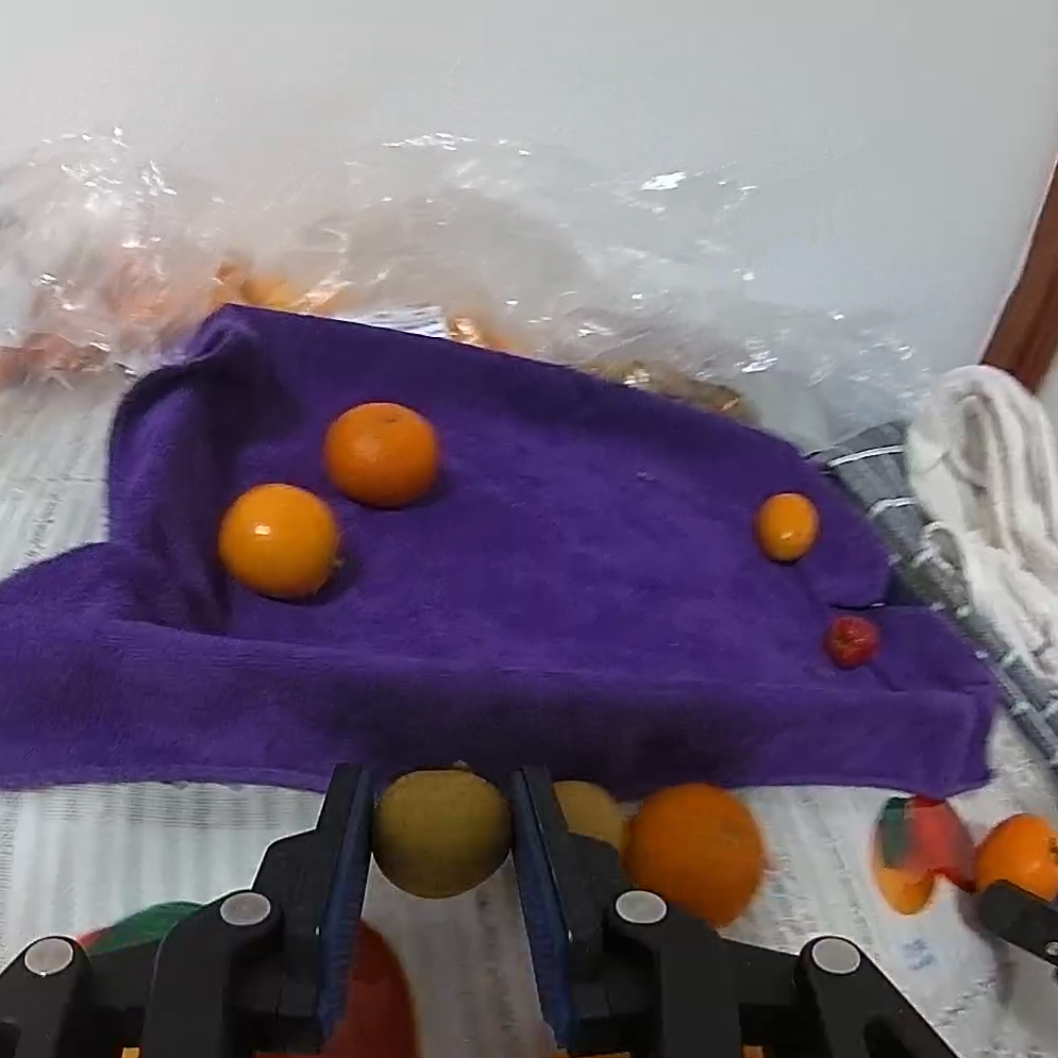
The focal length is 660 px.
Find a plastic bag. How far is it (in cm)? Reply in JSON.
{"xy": [80, 256], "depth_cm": 22.6}
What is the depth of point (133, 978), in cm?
6.7
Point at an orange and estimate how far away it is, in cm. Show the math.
Pixel: (382, 448)
Edges: (323, 455), (437, 455)
Size in pixels = 437 - 323 = 114 px
Physical size: about 4.0 cm
Depth = focal length * physical size / size in pixels = 660 * 4.0 / 114 = 23.2 cm
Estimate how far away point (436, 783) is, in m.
0.114
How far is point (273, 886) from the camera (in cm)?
8.2
